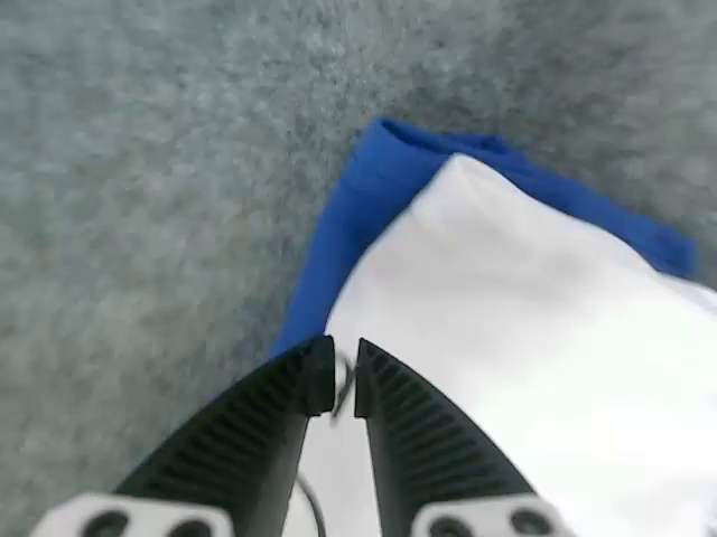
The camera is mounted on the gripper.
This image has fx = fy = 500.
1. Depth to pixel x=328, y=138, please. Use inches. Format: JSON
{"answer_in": 6.4}
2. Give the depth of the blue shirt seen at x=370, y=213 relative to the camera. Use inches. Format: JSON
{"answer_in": 6.5}
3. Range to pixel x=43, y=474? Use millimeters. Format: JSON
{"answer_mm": 173}
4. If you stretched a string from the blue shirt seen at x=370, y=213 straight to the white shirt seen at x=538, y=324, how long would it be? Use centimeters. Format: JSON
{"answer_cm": 6.6}
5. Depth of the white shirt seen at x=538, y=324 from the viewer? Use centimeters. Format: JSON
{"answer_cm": 16.5}
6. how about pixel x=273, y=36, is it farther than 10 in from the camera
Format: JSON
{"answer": false}
